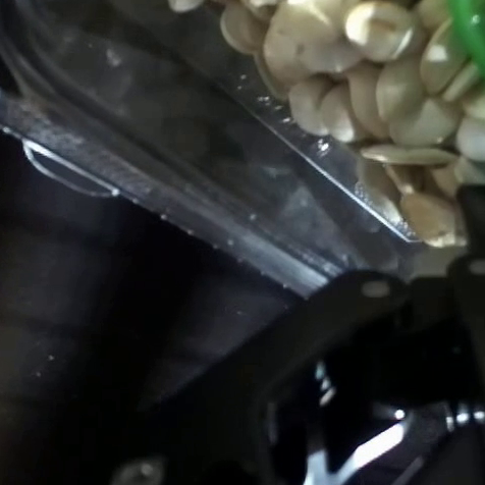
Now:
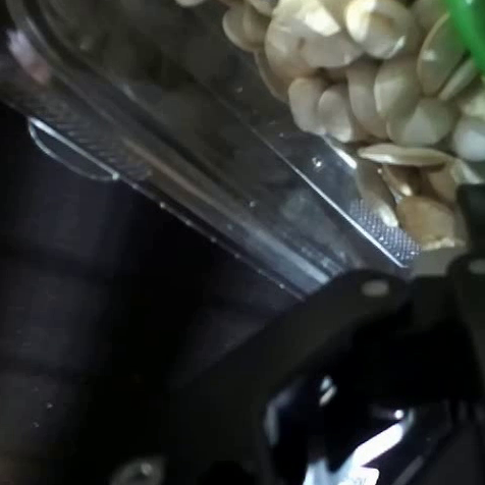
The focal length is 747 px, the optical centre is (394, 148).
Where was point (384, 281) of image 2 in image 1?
on the gripper
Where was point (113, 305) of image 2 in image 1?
[111, 269]
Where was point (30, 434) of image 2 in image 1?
[28, 382]
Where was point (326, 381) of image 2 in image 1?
on the gripper
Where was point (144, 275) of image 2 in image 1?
[141, 244]
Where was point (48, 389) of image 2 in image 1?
[46, 343]
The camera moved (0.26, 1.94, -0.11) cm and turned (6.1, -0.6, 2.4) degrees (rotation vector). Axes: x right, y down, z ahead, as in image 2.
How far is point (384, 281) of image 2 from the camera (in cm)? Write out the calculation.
Same point in image 1: it moves with the camera, so can't triangulate
Depth: about 12.0 cm
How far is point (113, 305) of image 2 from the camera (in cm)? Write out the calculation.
Same point in image 1: (111, 269)
Lens distortion: small
Without the rotation = (111, 269) rotated by (-6.1, 0.6, -2.4) degrees = (120, 364)
Parallax in y = 364 - 305 = 59 px
Pixels from centre = 364 - 148 = 216 px
Depth = (focal length * move down - pixels from centre * move ahead) / parallax = (747 * 1.94 - 216 * (-0.11)) / 59 = (1449.18 - (-23.76)) / 59 = 1472.94 / 59 = 25.0 cm
